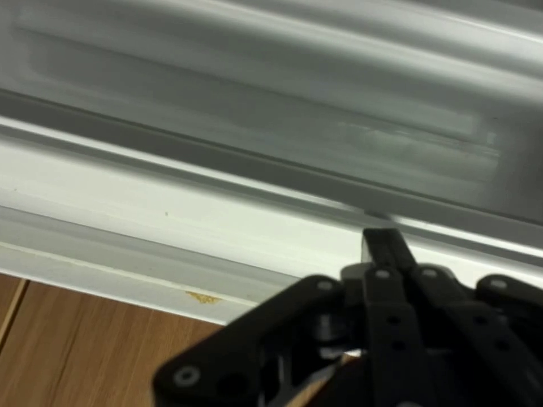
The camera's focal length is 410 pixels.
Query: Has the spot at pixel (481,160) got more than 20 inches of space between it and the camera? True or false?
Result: False
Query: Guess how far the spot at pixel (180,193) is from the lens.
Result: Roughly 7.5 inches
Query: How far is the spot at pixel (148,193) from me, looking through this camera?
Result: Roughly 7.8 inches
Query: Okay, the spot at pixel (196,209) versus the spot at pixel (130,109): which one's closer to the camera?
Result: The spot at pixel (196,209)
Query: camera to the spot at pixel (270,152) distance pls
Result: Roughly 10.5 inches
